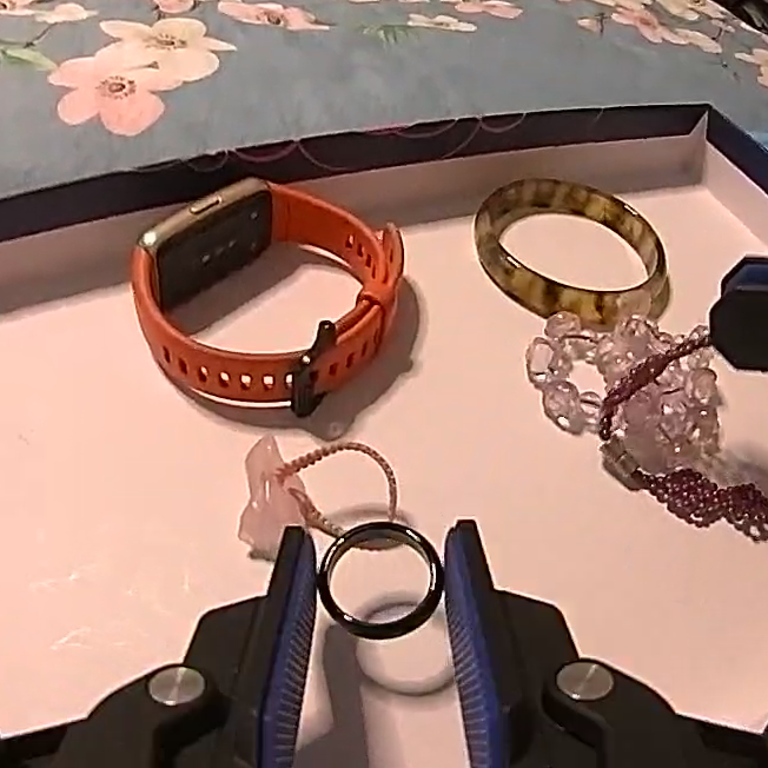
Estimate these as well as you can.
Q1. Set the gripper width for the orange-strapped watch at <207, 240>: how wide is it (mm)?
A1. 65

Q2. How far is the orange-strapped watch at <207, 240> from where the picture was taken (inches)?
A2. 7.3

